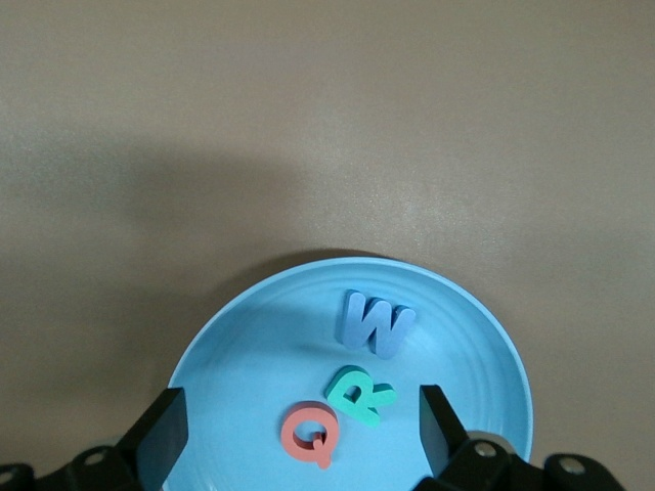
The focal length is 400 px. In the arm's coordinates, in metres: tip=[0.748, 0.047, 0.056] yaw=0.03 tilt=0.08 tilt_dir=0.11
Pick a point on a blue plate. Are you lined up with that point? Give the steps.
Blue plate: at (267, 355)
Spot straight below the gripper: (301, 346)
Offset right in the picture: about -0.018 m
Offset up in the picture: about -0.003 m
Picture right, in the arm's axes = (cos(yaw), sin(yaw)) = (cos(0.03), sin(0.03)) = (1.000, 0.030)
Picture up, in the arm's axes = (-sin(yaw), cos(yaw)) = (-0.030, 1.000)
Move = offset right * picture right + offset up * picture up = -0.018 * (1.000, 0.030) + (-0.003) * (-0.030, 1.000) = (-0.018, -0.004) m
Target = tip + move = (0.748, 0.047) + (-0.018, -0.004) = (0.730, 0.043) m
Distance to move = sqrt((-0.018)^2 + (-0.004)^2) = 0.018 m
Lined up (within 0.02 m)? 0.018 < 0.02, so yes
